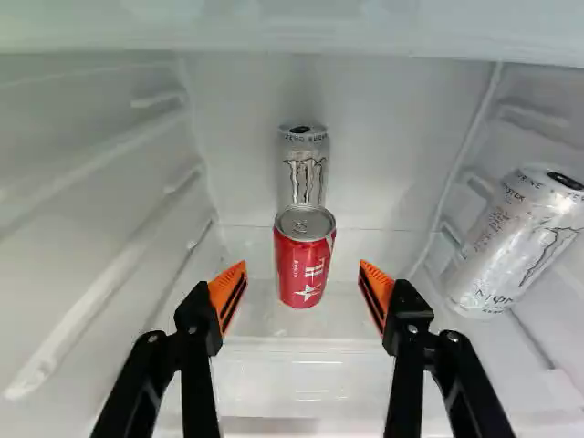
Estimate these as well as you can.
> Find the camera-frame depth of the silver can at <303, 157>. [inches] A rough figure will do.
9 inches
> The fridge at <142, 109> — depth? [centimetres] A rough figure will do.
20 centimetres
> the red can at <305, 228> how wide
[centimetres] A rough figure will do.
5 centimetres
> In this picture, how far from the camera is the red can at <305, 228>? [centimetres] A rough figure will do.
18 centimetres
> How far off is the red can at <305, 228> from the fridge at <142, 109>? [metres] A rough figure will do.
0.19 metres
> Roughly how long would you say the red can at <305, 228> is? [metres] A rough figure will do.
0.10 metres
